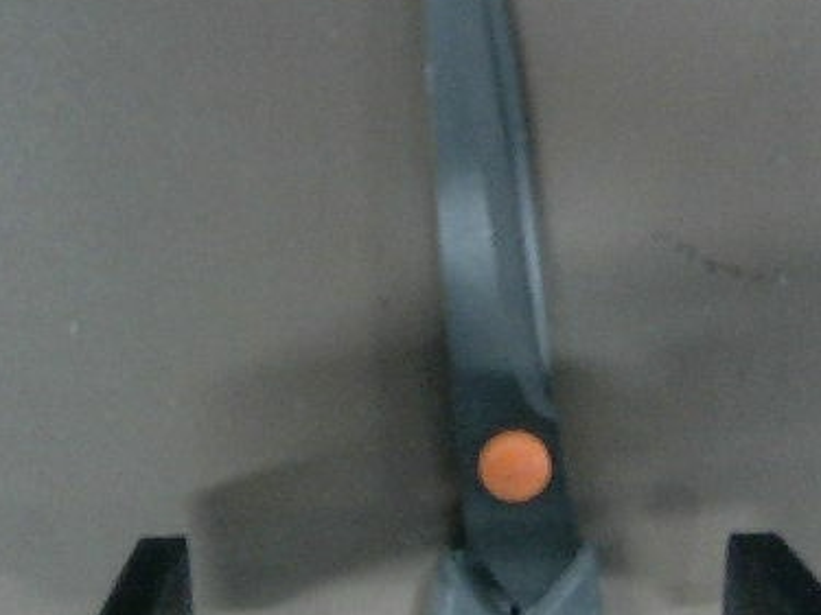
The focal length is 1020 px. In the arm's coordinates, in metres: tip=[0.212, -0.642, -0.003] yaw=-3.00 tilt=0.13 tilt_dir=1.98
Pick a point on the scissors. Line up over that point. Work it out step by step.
Scissors: pixel (500, 381)
Where the gripper would land: (459, 562)
Error right in the image: about 0.005 m
Error up in the image: about 0.033 m
Image right, in the arm's axes = (cos(yaw), sin(yaw)) = (cos(-3.00), sin(-3.00)) = (-0.990, -0.141)
Image up, in the arm's axes = (-sin(yaw), cos(yaw)) = (0.141, -0.990)
Move = error right * image right + error up * image up = 0.005 * (-0.990, -0.141) + 0.033 * (0.141, -0.990) = (0.000, -0.033) m
Goal = tip + move = (0.212, -0.642) + (0.000, -0.033) = (0.212, -0.675) m
Distance to move = sqrt(0.000^2 + (-0.033)^2) = 0.033 m
Lined up to begin with (within 0.02 m)? 0.033 >= 0.02, so no
